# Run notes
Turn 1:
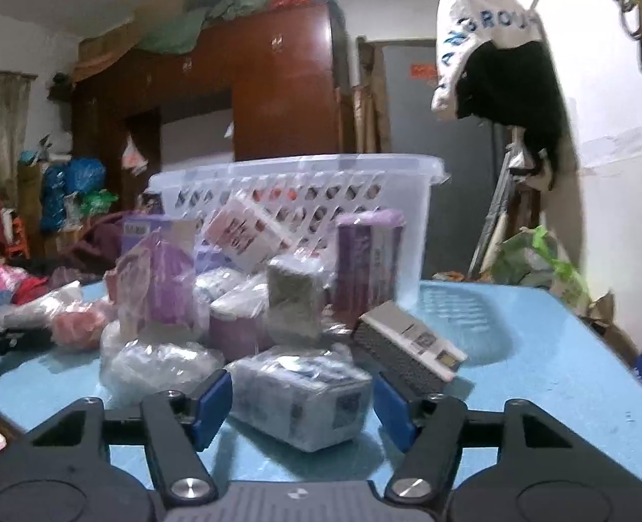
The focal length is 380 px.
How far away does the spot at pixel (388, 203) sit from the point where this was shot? ~29 cm
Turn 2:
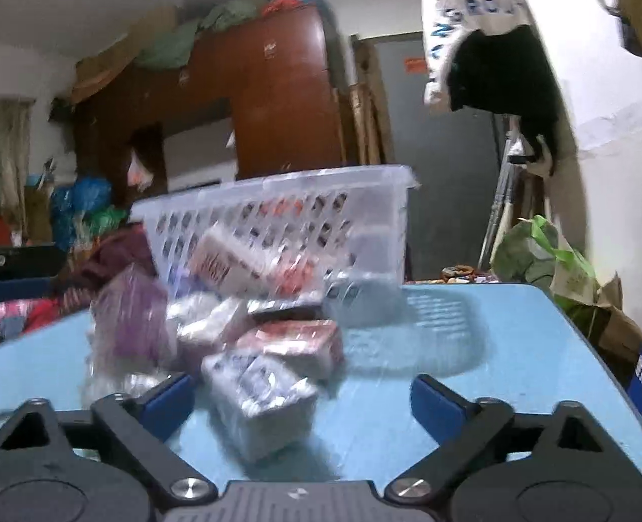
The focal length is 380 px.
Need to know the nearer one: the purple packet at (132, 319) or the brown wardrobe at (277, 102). The purple packet
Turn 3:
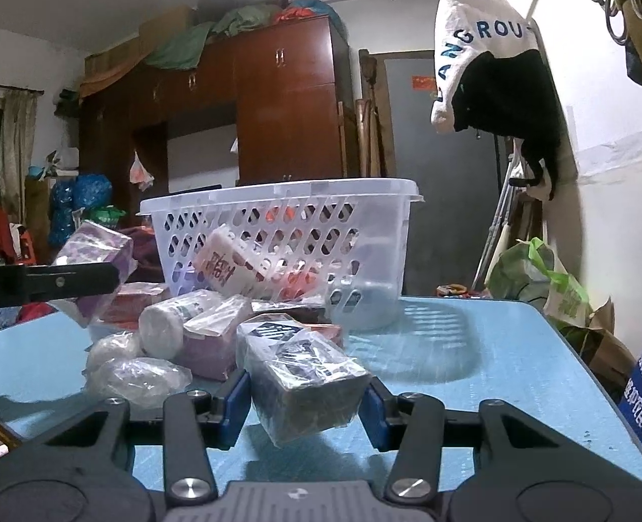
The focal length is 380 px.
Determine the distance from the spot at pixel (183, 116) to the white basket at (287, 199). ~302 cm
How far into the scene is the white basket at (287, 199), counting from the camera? ~31 cm
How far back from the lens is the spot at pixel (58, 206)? ~286 cm
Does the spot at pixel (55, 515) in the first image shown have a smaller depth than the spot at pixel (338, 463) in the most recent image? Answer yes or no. Yes
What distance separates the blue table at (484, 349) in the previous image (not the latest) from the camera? ~24 cm
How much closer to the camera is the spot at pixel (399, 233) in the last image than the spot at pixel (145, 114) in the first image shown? 267 cm
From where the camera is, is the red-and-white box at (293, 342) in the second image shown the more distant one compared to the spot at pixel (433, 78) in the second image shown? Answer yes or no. No
